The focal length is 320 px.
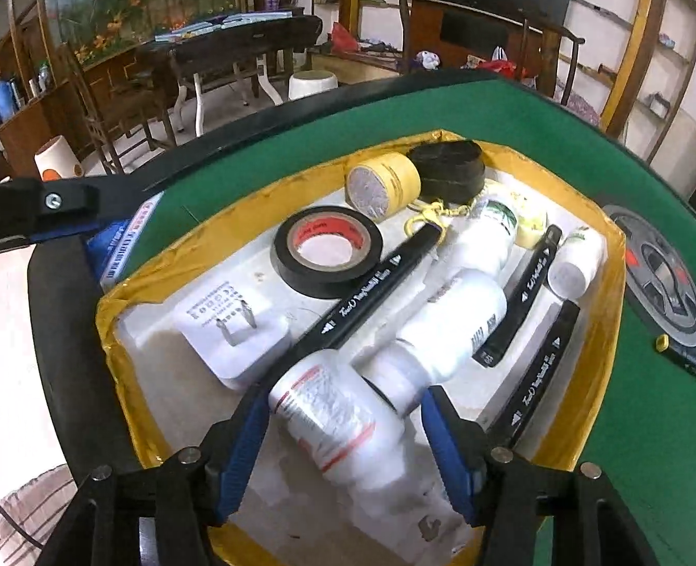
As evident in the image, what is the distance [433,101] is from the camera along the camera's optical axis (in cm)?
40.1

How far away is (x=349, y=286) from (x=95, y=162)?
2.598 meters

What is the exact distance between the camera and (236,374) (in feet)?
0.417

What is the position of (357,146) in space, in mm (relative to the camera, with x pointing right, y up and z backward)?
(9, 134, -294)

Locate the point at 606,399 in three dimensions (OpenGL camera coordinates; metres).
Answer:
(0.170, -0.072, -0.148)

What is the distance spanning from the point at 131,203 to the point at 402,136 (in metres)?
0.284

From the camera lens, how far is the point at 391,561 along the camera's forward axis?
0.317ft

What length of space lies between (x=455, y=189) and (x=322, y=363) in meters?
0.165

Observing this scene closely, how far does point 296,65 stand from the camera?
7.476 ft

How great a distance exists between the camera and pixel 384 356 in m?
0.133

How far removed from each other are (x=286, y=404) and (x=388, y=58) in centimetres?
256.5

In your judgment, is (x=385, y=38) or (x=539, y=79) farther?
(x=385, y=38)

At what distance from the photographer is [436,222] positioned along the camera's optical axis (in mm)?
217

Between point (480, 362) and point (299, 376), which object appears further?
point (480, 362)

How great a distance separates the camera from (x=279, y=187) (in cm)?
18.8

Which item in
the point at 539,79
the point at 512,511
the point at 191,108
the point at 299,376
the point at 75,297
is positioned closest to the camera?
the point at 512,511

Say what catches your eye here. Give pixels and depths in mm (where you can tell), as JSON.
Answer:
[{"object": "red-labelled white bottle", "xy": [332, 419], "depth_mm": 104}, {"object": "white charger plug", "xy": [233, 336], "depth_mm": 138}, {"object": "red-cored black tape roll", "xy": [326, 252], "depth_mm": 201}, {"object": "green felt table", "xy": [659, 476]}, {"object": "yellow-walled box", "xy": [121, 367]}, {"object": "yellow tape roll", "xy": [384, 185], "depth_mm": 199}]

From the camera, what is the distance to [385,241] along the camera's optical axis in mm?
210
